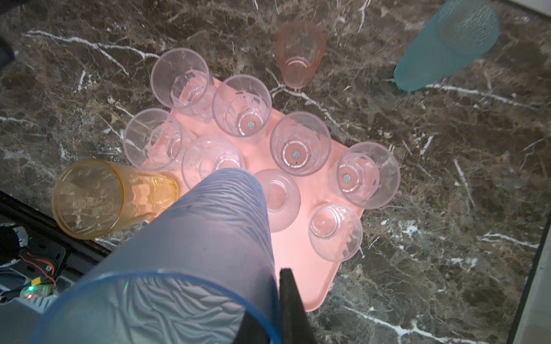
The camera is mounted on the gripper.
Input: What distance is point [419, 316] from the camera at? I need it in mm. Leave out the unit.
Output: 328
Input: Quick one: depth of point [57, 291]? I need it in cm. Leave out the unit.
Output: 34.4
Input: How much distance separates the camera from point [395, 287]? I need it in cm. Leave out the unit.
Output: 33.3
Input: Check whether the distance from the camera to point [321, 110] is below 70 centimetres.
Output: yep
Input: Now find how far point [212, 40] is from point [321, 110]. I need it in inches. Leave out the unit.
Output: 9.8
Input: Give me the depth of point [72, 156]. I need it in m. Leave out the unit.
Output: 0.364
